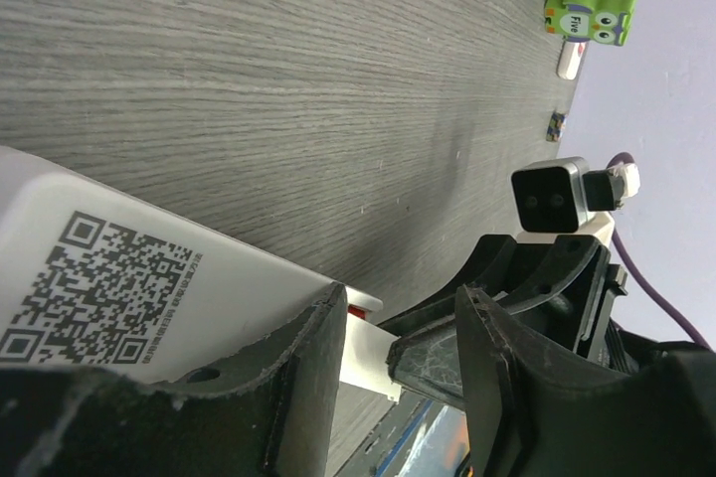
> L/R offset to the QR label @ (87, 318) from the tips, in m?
Left by 0.060 m.
